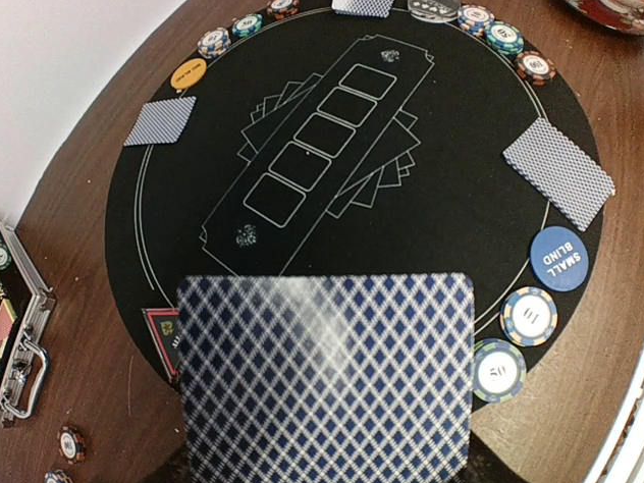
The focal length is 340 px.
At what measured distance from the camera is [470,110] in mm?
261

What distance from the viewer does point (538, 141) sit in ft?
0.779

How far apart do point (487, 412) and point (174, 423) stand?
0.236 m

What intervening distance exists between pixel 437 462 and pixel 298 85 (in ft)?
1.065

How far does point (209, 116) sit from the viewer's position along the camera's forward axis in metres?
0.325

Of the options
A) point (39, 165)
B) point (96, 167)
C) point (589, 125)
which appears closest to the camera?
point (589, 125)

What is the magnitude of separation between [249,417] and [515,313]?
19.9cm

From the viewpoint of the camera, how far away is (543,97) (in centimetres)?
25.0

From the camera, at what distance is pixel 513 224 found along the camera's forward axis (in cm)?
22.3

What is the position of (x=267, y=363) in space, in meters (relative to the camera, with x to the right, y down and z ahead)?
(-0.010, 0.023, 0.061)

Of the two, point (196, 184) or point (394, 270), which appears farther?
point (196, 184)

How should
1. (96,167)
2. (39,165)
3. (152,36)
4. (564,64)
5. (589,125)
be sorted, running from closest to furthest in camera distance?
(589,125) → (564,64) → (96,167) → (39,165) → (152,36)

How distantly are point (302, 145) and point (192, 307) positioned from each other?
0.794ft

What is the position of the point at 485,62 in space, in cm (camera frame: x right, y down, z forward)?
(15.6, -17.4, 27.5)

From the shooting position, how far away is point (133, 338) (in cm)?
26.4

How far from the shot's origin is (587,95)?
24.3 centimetres

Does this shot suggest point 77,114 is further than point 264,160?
Yes

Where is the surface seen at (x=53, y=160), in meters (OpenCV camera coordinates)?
(-0.400, -0.124, 0.395)

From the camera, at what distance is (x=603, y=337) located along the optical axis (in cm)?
18.2

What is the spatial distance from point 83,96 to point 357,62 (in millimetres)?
422

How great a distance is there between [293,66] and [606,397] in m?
0.402

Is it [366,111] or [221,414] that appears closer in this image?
[221,414]

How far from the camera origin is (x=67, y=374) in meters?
0.273
